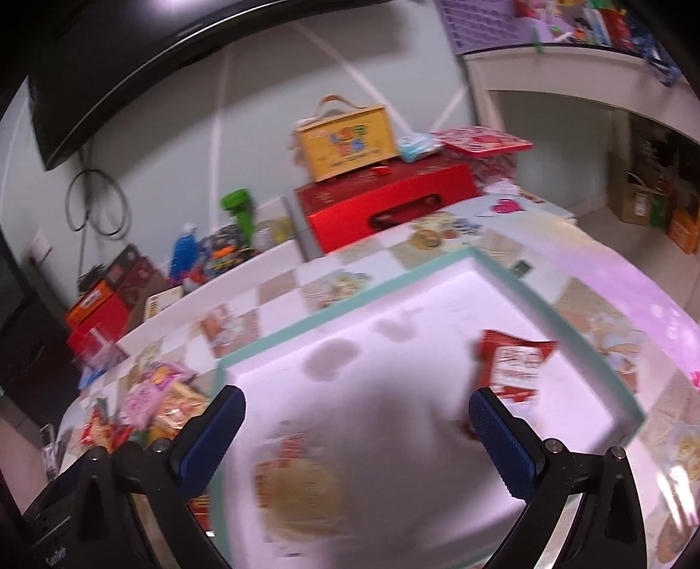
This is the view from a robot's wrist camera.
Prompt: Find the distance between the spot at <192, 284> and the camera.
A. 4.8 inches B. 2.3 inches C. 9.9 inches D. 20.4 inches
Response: D

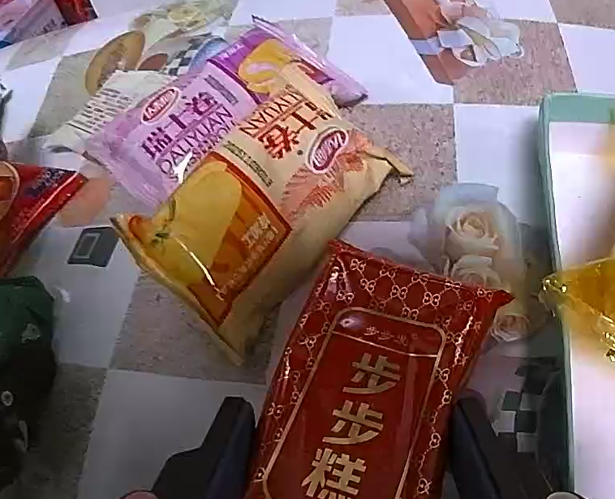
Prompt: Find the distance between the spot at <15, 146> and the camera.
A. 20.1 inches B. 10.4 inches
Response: B

